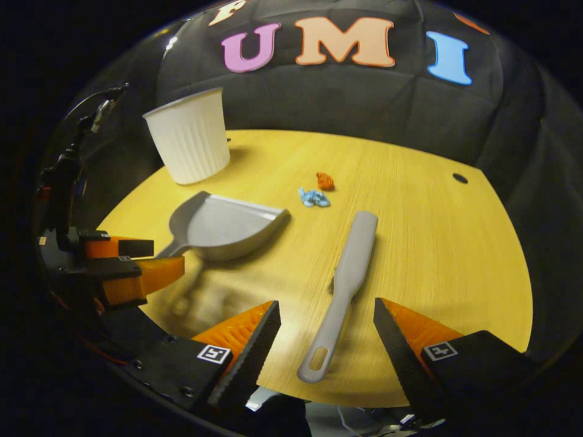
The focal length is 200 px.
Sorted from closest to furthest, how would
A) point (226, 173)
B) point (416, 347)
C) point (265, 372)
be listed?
point (416, 347) → point (265, 372) → point (226, 173)

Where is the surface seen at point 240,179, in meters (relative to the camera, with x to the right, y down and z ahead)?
(-0.113, -0.099, 0.427)

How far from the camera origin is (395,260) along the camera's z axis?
239 mm

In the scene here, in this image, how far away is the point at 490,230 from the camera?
0.255 metres

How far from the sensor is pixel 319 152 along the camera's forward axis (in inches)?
19.76

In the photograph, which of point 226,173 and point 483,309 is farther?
point 226,173

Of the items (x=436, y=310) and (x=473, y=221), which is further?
(x=473, y=221)

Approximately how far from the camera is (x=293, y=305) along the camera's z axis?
0.212 meters

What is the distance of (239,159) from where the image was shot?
1.663ft

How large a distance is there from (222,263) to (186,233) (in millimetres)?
99

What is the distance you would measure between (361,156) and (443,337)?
49.0 cm

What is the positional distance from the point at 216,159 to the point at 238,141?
0.231 metres

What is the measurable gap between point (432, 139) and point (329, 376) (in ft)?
2.407

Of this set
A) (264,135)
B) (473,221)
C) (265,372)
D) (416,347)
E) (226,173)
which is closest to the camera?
(416,347)

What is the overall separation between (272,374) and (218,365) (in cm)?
14.9

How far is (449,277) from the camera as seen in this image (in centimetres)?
20.4

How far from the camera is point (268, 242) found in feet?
0.942

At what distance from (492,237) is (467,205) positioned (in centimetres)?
10.3

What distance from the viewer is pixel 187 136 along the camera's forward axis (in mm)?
339

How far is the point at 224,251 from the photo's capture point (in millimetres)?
247

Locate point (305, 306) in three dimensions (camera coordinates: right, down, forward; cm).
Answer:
(1.3, 11.3, 21.0)

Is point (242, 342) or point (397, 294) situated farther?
point (397, 294)

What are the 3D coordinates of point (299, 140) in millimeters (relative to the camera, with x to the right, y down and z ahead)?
(18, -276, 581)
